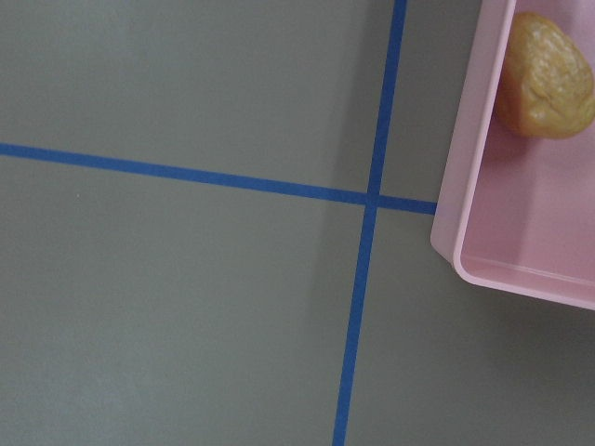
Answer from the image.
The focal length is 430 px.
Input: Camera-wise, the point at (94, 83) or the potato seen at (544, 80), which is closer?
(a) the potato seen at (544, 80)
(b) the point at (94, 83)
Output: a
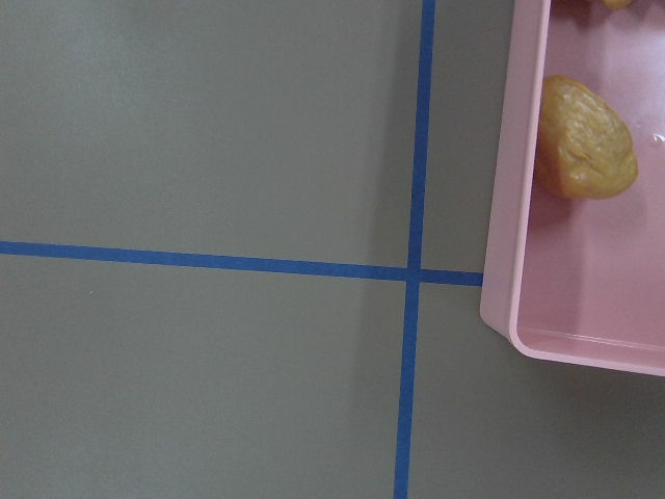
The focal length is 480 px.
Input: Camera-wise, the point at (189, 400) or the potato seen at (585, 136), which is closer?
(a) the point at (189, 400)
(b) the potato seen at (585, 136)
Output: b
